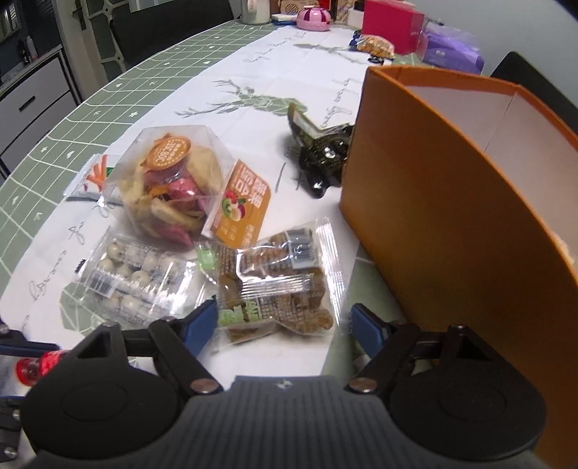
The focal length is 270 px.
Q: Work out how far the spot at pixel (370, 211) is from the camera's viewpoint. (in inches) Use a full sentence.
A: Looking through the camera, the spot at pixel (370, 211) is about 6.4in away.
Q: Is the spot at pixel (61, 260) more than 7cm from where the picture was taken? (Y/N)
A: Y
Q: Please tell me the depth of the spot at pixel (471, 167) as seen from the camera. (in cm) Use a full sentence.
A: The distance between the lens and the spot at pixel (471, 167) is 8.1cm.
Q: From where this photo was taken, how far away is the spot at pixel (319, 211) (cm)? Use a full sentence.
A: The camera sees the spot at pixel (319, 211) at a depth of 20.3cm.
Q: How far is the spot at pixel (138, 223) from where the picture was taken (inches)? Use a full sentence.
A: Looking through the camera, the spot at pixel (138, 223) is about 6.3in away.
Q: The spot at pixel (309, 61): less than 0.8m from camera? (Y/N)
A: Y
